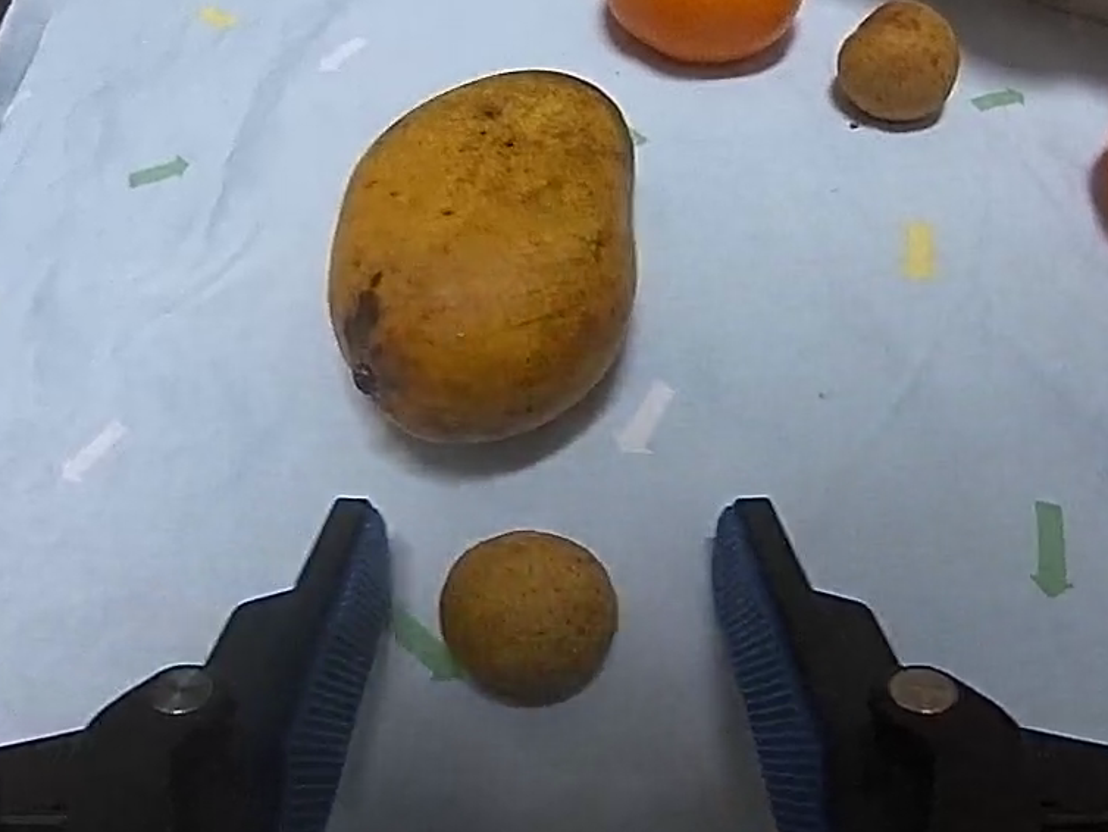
Find the mango. Give the pixel, then the depth in mm.
Answer: (x=484, y=277), 120 mm
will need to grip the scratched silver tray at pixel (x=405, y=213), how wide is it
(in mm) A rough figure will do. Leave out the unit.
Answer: not in frame
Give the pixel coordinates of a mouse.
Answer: not in view
